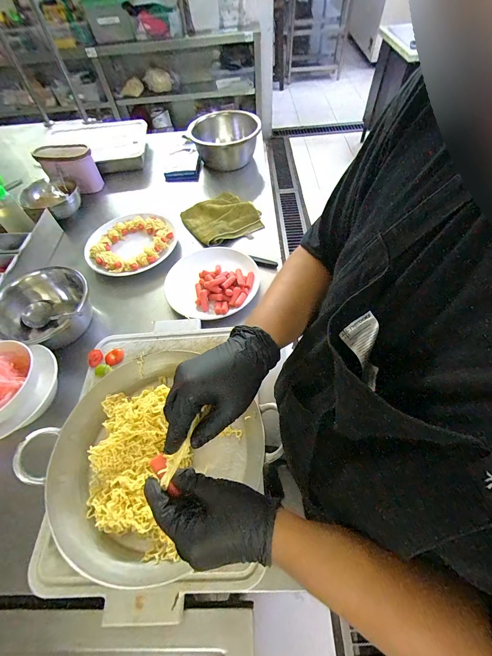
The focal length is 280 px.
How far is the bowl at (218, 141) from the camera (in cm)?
101.0
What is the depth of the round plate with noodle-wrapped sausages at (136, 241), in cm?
80.2
